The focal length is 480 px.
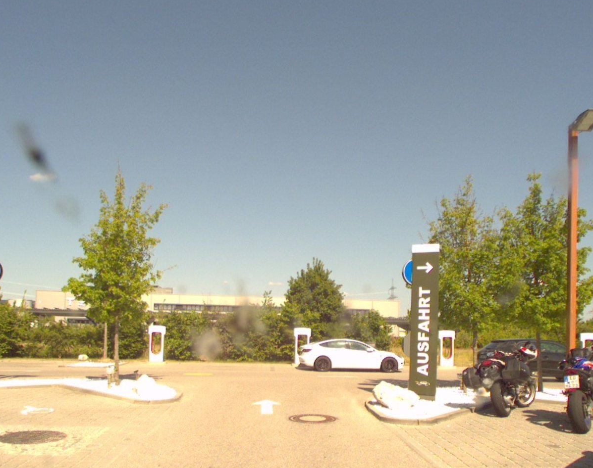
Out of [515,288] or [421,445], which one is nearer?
[421,445]

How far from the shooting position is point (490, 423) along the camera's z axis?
24.1ft

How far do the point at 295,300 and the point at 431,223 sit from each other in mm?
16760

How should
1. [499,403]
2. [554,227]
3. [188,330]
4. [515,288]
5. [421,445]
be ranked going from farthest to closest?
[188,330]
[554,227]
[515,288]
[499,403]
[421,445]

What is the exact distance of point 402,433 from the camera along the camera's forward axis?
6513 millimetres

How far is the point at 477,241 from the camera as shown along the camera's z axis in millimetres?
11502

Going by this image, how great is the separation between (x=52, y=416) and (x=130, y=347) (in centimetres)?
1750

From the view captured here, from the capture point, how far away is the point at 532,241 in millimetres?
11469

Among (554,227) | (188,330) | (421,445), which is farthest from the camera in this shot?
(188,330)

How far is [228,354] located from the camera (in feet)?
86.9

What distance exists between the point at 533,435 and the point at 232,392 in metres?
6.24

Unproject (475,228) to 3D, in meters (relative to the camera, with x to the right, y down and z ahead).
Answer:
(4.25, -0.05, 12.04)

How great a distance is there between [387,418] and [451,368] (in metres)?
16.8

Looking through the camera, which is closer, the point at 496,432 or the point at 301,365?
the point at 496,432

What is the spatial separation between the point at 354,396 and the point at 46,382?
25.5 feet

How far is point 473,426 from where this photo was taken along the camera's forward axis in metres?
7.11

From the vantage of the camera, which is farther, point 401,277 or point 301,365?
point 301,365

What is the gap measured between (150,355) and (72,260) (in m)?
12.1

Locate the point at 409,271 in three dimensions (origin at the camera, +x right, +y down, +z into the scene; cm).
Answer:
(239, 84, 1049)

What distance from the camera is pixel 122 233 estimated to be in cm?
1088

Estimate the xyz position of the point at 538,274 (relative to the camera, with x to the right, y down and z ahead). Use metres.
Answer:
(5.79, 1.02, 12.03)

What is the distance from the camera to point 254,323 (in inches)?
964

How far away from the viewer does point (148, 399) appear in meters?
8.80
